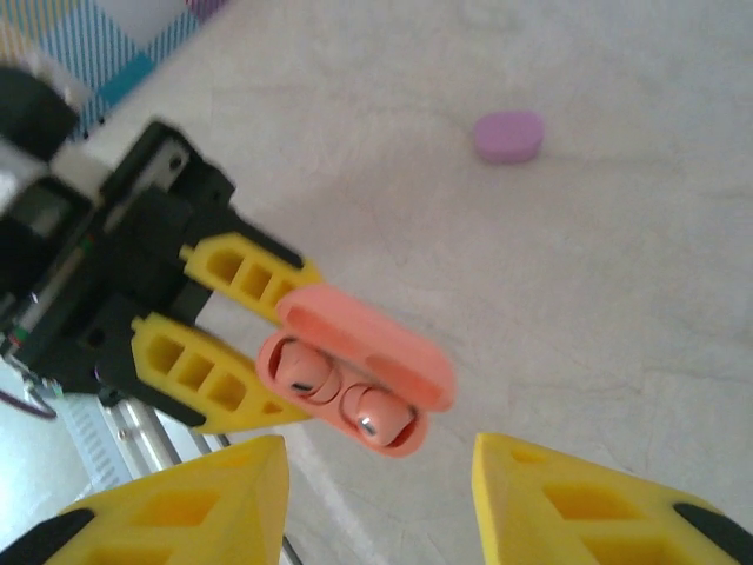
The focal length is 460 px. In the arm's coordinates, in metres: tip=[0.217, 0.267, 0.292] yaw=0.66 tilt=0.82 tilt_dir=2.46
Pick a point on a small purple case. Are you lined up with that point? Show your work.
Small purple case: at (508, 137)
Where the gripper would land, going straight down: (422, 453)
Offset right in the image ≈ 0.056 m
Offset up in the image ≈ 0.250 m
Image right, in the arm's axes = (cos(yaw), sin(yaw)) = (cos(0.66), sin(0.66)) = (0.790, 0.613)
Image up, in the arm's axes = (-sin(yaw), cos(yaw)) = (-0.613, 0.790)
Move = offset right · image right + offset up · image up = 0.056 · (0.790, 0.613) + 0.250 · (-0.613, 0.790) = (-0.109, 0.232) m
Target = tip + move = (0.217, 0.267) + (-0.109, 0.232) = (0.108, 0.499) m
Distance to move = √((-0.109)² + 0.232²) = 0.256 m
Lined up (within 0.02 m)? 0.256 ≥ 0.02, so no
